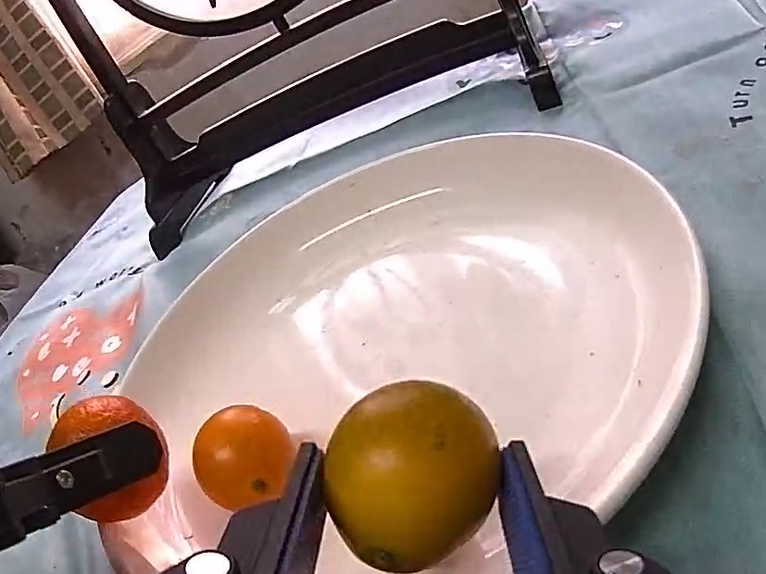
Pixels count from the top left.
Q: So in this shot, is the white oval ceramic dish near (528,272) right or left of the smooth yellow-orange fruit near (96,414)?
A: right
Q: What horizontal direction, left or right, takes the small yellow fruit near (415,452) to the smooth yellow-orange fruit near (96,414) in this picture?
A: left
Q: Is the small yellow fruit near (415,452) narrow enough relative to a 9 cm gripper opening? (Y/N)
A: Y
Q: Against the white oval ceramic dish near (528,272), is the small yellow fruit near (415,452) nearer to or farther from the camera? Reply closer or farther.
A: closer
Q: If someone dragged the small yellow fruit near (415,452) to the smooth yellow-orange fruit near (96,414), would that drag bring the object closer to the camera or farther from it?
A: farther
Q: Relative to the photo, should the smooth yellow-orange fruit near (96,414) be pushed down or up so it arrives at the white oval ceramic dish near (528,272)?
A: up
